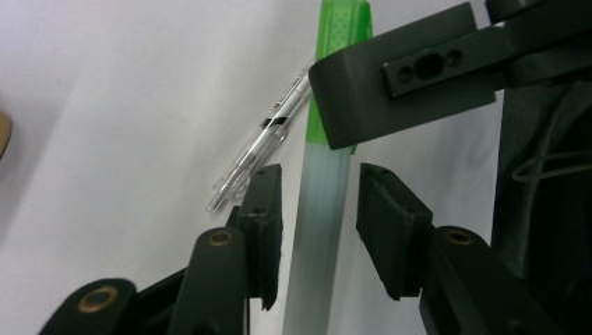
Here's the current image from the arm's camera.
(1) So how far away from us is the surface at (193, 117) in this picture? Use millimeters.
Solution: 177 mm
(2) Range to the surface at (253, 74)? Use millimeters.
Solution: 183 mm
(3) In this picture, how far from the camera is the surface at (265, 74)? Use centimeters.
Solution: 18.4 cm
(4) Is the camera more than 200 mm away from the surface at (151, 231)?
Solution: no
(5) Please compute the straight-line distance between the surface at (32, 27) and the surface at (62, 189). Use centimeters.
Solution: 10.4 cm
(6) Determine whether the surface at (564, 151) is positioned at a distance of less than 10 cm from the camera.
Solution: no
